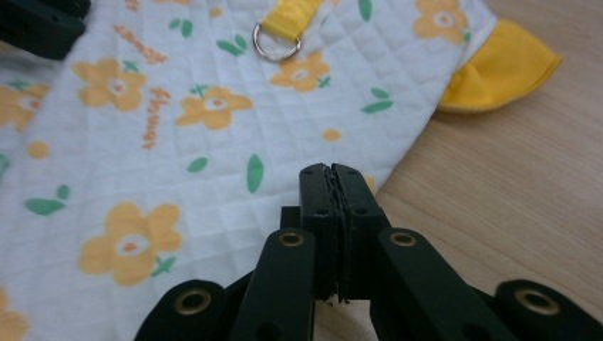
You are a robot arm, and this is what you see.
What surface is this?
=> It is a light wood-grain surface, like a tabletop.
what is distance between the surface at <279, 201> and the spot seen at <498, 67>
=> About 13.0 cm.
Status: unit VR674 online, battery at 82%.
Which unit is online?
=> VR674
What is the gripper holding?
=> Nothing, its jaws look closed and empty.
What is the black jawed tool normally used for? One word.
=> Gripping
